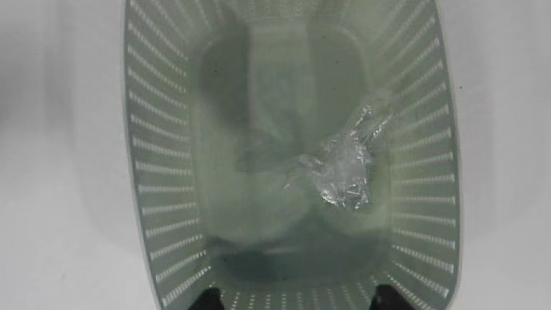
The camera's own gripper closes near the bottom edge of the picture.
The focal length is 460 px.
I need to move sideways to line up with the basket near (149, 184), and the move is 72 mm to the left.
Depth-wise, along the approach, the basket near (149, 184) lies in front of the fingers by 121 mm.
